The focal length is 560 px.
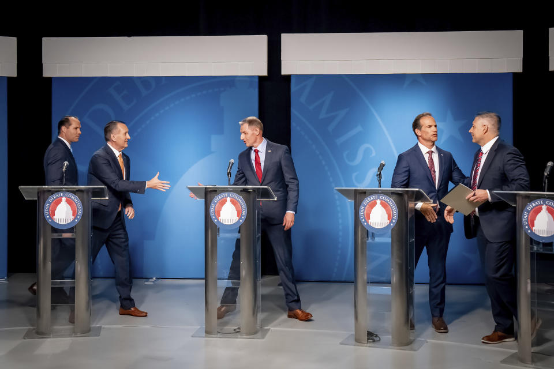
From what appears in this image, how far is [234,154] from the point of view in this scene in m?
6.58

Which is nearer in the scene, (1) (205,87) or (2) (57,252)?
(2) (57,252)

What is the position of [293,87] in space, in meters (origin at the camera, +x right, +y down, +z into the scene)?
(0.19, -1.13, 6.54)

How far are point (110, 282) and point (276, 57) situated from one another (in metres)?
3.28

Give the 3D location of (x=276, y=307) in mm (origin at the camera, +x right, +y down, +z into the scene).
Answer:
(-8, 1158, 5289)

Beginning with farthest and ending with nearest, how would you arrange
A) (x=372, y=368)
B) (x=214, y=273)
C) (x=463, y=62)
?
1. (x=463, y=62)
2. (x=214, y=273)
3. (x=372, y=368)

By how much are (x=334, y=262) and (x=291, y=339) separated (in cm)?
239

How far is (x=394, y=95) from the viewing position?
21.2 ft

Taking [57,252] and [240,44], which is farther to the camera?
[240,44]

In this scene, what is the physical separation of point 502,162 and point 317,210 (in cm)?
267

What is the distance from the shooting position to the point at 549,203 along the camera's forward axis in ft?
11.6

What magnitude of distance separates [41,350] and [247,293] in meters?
1.50

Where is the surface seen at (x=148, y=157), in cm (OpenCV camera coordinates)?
(-153, -32, 666)

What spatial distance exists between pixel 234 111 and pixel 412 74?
2116 millimetres

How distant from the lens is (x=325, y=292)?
19.6 ft

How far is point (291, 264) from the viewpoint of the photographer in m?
4.89

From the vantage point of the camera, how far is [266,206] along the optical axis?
4.88 metres

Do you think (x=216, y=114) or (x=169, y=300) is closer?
(x=169, y=300)

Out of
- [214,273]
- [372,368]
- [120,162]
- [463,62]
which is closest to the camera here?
[372,368]

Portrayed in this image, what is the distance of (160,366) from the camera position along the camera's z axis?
359 cm

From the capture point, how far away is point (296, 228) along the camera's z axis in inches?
259

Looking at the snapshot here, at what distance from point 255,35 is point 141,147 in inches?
74.6

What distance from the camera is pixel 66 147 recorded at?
16.9 ft
